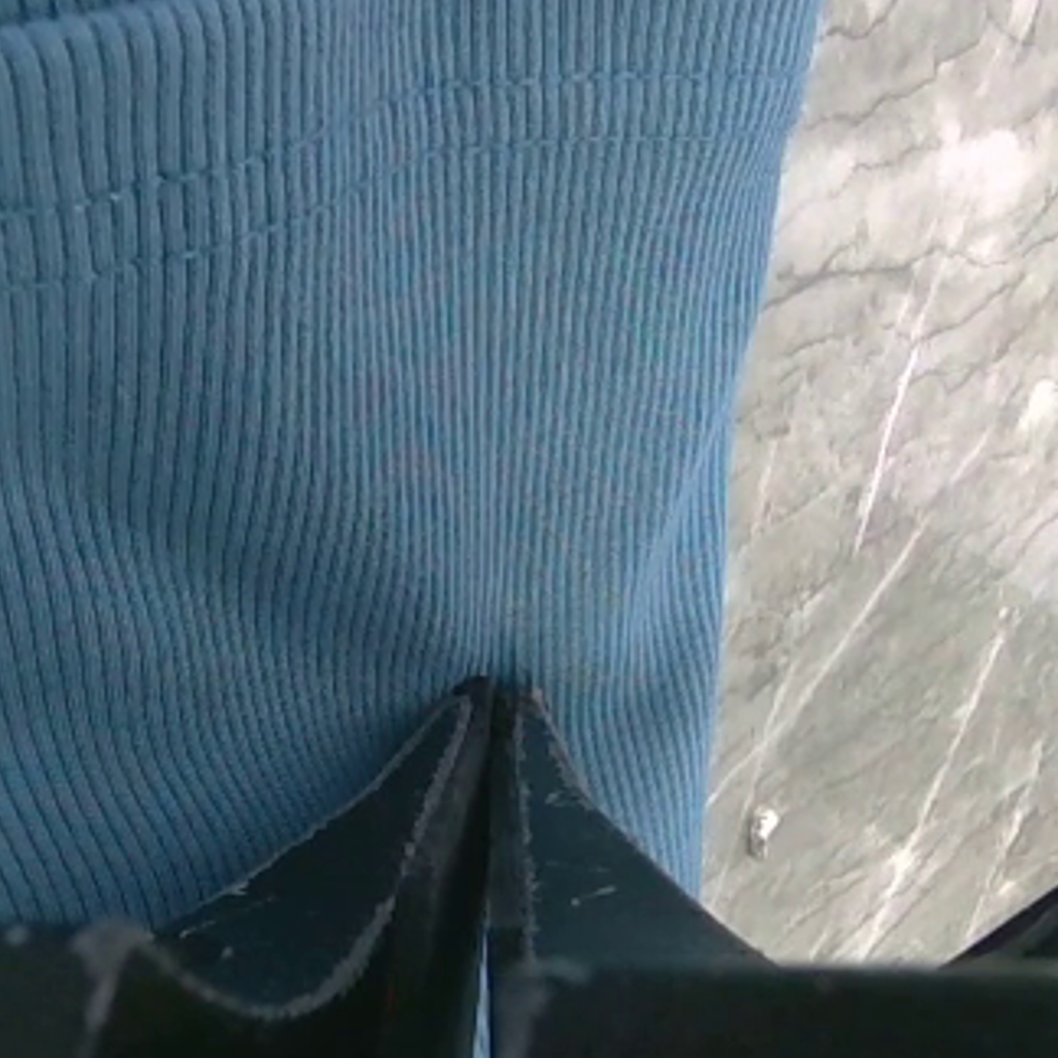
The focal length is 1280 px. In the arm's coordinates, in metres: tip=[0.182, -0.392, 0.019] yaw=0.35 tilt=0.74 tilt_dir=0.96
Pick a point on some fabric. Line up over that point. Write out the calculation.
Fabric: at (135, 256)
Spot straight below the gripper: (459, 693)
Error right in the image ~ -0.035 m
Error up in the image ~ 0.060 m
Image right, in the arm's axes = (cos(yaw), sin(yaw)) = (cos(0.35), sin(0.35)) = (0.939, 0.343)
Image up, in the arm's axes = (-sin(yaw), cos(yaw)) = (-0.343, 0.939)
Move = error right * image right + error up * image up = -0.035 * (0.939, 0.343) + 0.060 * (-0.343, 0.939) = (-0.053, 0.044) m
New position = tip + move = (0.182, -0.392) + (-0.053, 0.044) = (0.129, -0.348) m
Length of the move = sqrt((-0.053)**2 + 0.044**2) = 0.069 m
Lined up before the move (within 0.02 m)? 0.069 >= 0.02, so no
